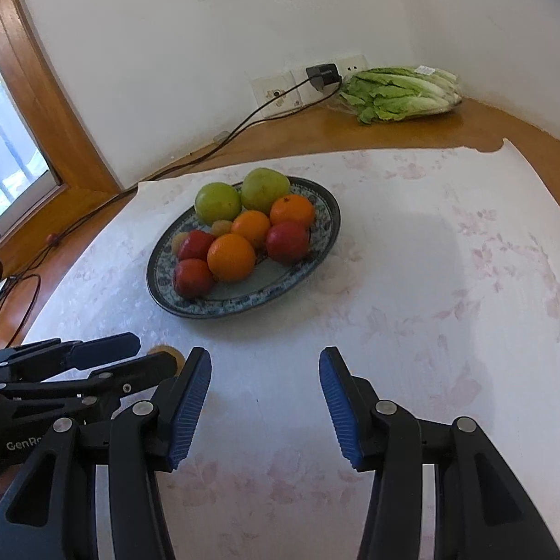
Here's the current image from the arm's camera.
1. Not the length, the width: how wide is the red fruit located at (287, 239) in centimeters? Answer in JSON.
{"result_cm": 3.0}
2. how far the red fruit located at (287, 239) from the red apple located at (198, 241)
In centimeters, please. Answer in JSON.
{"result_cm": 7.5}
